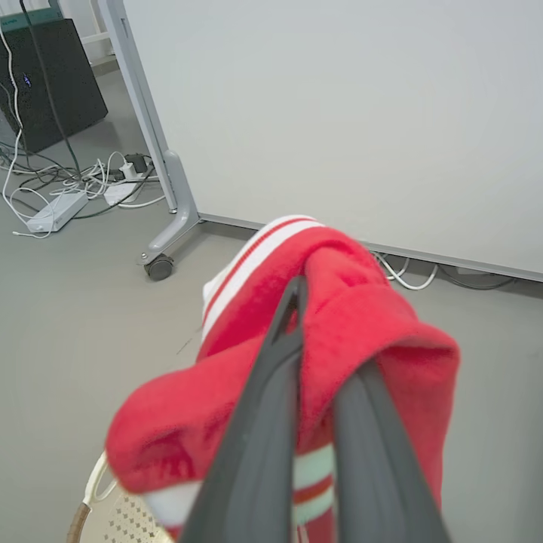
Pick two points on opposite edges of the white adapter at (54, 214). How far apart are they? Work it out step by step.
Real size ≈ 19.7 cm
Edge pixels: (34, 232), (81, 192)
Size in the image = √((81 - 34)² + (232 - 192)²) = 62 px
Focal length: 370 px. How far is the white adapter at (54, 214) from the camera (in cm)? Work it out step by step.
Depth = focal length · real size / size in the image = 370 · 19.7 / 62 = 117.6 cm
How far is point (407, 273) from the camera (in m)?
0.814
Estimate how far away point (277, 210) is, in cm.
82.9
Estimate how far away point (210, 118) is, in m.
0.746
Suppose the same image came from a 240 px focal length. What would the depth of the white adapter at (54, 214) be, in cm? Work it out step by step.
Depth = focal length · real size / size in the image = 240 · 19.7 / 62 = 76.3 cm
